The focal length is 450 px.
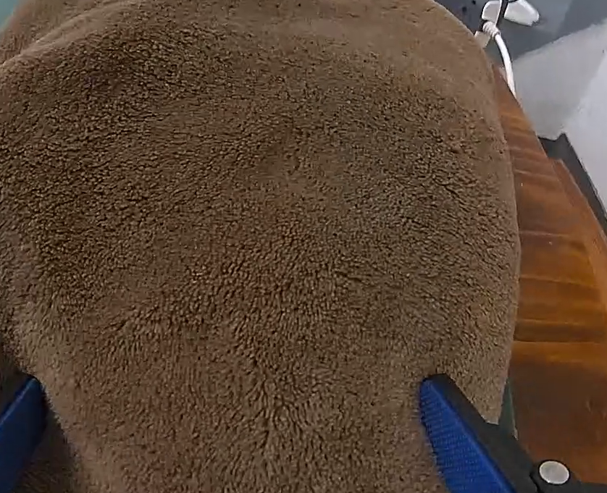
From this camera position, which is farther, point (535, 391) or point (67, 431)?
point (535, 391)

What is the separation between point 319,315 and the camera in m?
0.107

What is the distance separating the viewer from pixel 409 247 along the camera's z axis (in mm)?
122

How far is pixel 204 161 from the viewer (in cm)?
11.1

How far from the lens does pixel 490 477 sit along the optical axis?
7.5 cm

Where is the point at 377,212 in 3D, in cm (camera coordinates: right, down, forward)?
(2.0, -0.9, 12.1)

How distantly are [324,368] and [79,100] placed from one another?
95 mm

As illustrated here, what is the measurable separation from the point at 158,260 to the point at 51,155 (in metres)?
0.040

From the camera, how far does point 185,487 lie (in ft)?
0.278

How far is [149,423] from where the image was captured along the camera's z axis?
0.289 feet

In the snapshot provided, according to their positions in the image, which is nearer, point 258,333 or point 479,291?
point 258,333

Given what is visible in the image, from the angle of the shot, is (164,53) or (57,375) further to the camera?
(164,53)

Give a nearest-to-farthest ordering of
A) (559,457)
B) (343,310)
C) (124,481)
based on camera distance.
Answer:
1. (124,481)
2. (343,310)
3. (559,457)

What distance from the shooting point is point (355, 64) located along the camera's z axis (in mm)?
136

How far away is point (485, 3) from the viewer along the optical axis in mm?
370

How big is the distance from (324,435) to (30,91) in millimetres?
116

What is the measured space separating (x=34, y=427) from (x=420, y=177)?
124 millimetres

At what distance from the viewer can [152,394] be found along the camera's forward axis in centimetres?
9.0

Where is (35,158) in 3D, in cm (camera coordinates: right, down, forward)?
(-6.8, -2.3, 9.7)

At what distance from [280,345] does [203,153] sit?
0.053 m

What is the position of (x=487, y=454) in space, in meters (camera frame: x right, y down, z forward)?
(0.039, 0.042, 0.079)

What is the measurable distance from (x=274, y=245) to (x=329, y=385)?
0.119 feet

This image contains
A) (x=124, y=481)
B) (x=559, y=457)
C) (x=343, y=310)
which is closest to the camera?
(x=124, y=481)
